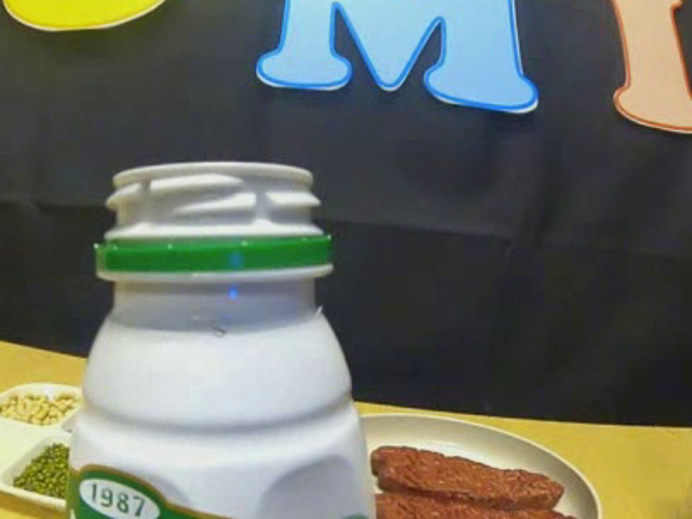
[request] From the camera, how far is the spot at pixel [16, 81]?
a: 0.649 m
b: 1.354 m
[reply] a: 0.649 m
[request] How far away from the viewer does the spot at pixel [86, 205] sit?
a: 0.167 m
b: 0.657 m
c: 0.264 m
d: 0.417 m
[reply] b: 0.657 m
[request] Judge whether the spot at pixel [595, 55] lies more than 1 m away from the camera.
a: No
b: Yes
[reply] a: No
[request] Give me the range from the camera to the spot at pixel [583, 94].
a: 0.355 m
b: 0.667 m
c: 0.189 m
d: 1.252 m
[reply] b: 0.667 m
